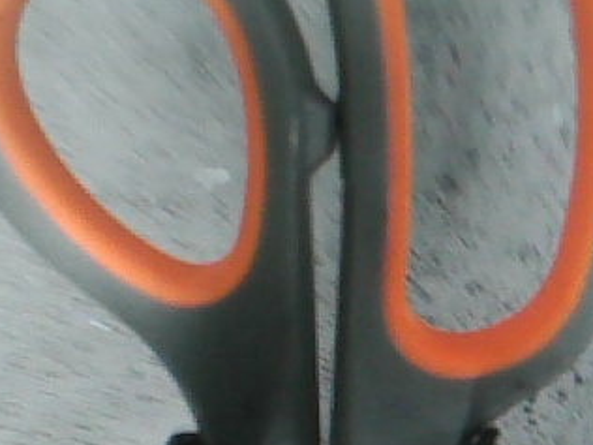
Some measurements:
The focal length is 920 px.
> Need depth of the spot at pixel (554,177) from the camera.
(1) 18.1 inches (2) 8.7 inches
(2) 8.7 inches
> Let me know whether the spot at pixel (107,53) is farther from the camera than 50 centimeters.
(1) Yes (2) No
(2) No
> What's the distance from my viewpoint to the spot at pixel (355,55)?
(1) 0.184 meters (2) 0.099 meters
(2) 0.099 meters
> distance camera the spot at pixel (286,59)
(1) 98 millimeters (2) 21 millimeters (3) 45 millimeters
(1) 98 millimeters
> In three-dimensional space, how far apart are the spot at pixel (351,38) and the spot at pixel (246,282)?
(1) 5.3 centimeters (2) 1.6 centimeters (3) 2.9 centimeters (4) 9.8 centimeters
(3) 2.9 centimeters
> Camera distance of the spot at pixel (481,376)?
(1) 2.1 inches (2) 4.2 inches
(2) 4.2 inches
